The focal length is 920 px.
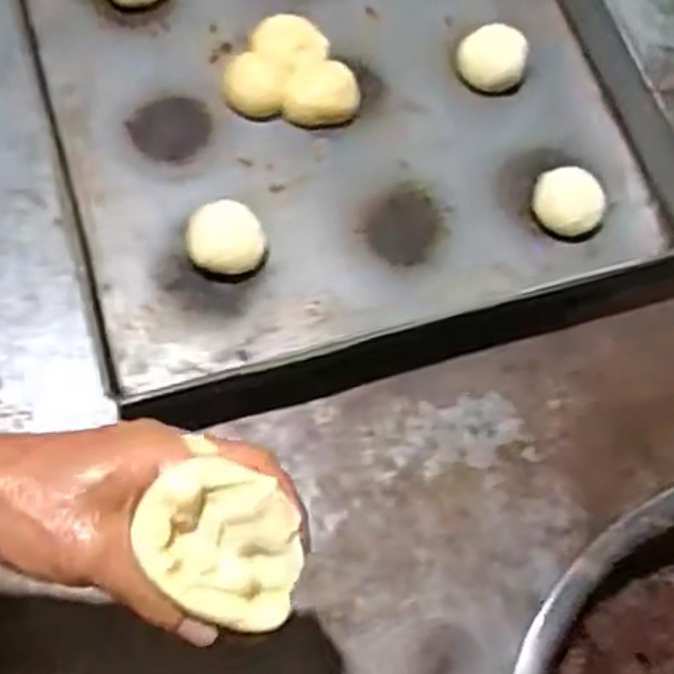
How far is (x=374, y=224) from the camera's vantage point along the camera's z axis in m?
0.706

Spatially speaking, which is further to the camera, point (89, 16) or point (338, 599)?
point (89, 16)

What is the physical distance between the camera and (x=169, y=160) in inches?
27.90

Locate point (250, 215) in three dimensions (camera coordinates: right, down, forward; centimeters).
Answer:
(-6.5, -9.1, 67.9)

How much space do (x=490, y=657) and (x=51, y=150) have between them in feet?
1.600

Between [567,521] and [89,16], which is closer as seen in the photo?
[567,521]

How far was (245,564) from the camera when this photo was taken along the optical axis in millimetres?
391

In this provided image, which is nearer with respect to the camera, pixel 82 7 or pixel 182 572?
pixel 182 572

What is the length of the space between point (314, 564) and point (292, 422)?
9.8cm

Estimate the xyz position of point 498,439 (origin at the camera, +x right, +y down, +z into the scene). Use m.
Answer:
(0.112, 0.071, 0.656)

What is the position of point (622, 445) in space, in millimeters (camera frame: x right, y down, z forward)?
(201, 76, 669)

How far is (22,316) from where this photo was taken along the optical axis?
64.0 centimetres

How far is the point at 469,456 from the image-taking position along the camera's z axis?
25.64 inches

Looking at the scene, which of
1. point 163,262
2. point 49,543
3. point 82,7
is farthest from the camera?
point 82,7

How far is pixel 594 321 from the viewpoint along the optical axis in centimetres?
70.1

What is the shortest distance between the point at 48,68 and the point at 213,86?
138 mm

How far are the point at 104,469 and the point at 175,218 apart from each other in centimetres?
33.9

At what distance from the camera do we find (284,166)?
71.8cm

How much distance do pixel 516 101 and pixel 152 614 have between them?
53.7 centimetres

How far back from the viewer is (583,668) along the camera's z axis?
1.761 ft

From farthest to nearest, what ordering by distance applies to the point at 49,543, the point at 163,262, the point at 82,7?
1. the point at 82,7
2. the point at 163,262
3. the point at 49,543

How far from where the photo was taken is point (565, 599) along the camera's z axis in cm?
49.9

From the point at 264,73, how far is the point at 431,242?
190mm
